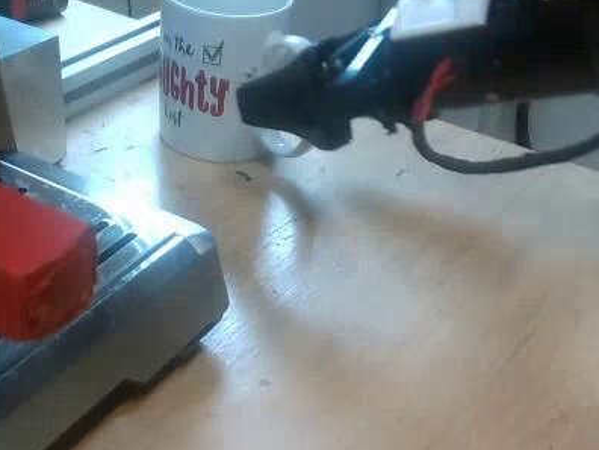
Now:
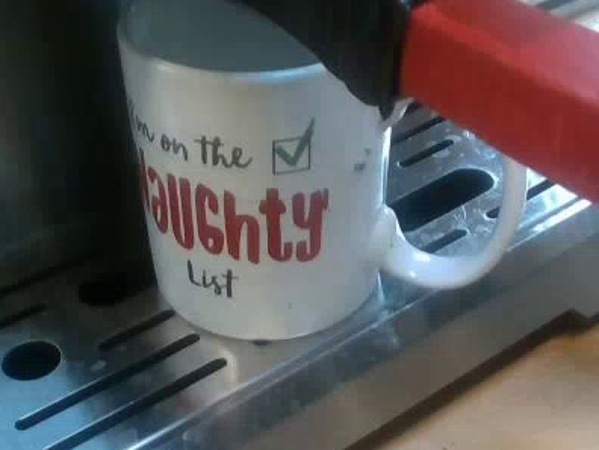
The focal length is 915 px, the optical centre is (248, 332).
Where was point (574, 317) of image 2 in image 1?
[130, 386]
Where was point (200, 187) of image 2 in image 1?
out of view
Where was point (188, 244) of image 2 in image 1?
out of view
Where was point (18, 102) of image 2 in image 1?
out of view
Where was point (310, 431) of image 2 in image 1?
out of view
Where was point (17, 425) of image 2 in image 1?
out of view
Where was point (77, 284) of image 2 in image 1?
out of view
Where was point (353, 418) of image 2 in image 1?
out of view
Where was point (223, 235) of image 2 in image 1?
out of view
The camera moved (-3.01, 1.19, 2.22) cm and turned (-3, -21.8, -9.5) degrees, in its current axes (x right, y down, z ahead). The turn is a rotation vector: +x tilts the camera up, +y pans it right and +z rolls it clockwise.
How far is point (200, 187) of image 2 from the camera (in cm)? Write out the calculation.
Match in image 1: out of view, so can't triangulate
Estimated depth ≈ 26.4 cm
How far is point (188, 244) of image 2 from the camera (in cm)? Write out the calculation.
Match in image 1: out of view, so can't triangulate
Estimated depth ≈ 28.0 cm
